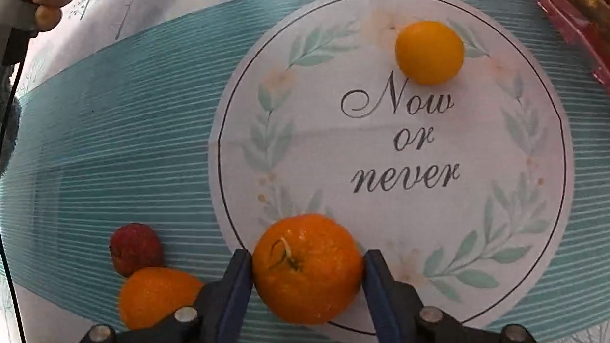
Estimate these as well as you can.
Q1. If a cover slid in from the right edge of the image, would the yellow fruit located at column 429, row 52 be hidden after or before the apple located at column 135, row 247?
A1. before

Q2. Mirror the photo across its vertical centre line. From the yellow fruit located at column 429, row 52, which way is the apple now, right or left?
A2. right

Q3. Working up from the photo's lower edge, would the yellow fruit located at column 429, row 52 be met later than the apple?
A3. yes

